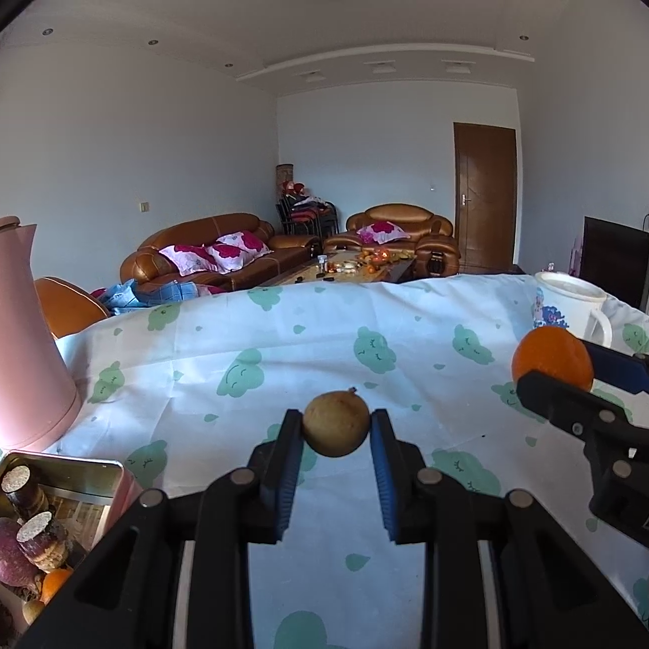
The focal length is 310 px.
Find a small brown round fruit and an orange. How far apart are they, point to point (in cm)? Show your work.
Small brown round fruit: at (335, 418), depth: about 10.6 cm
Orange: at (554, 352), depth: about 11.4 cm
Difference across the image: about 10.2 cm
Depth difference = 11.4 - 10.6 = 0.8 cm
Straight-line distance = sqrt(difference across the image^2 + depth difference^2) = sqrt(10.2^2 + 0.8^2) = 10.2 cm
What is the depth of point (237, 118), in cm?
299.8
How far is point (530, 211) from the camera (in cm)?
309.1
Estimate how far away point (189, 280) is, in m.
1.902
